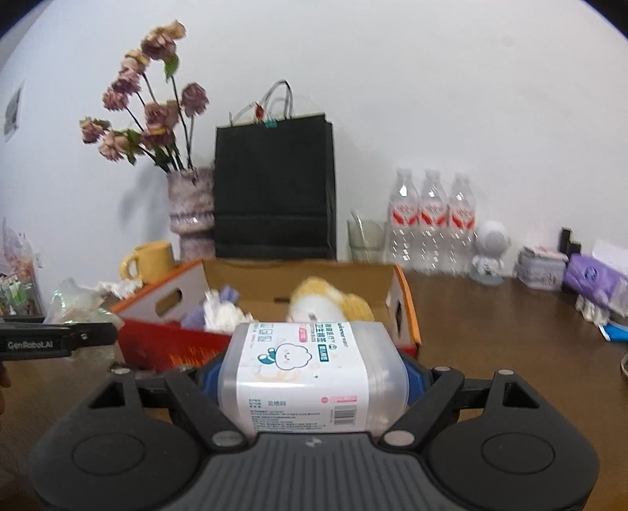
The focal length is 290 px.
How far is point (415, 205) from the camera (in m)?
0.56
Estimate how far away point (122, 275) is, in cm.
52.4
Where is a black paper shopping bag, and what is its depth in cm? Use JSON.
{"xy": [275, 173], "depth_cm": 54.2}
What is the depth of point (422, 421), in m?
0.06
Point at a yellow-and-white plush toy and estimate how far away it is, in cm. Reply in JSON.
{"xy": [314, 300], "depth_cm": 30.4}
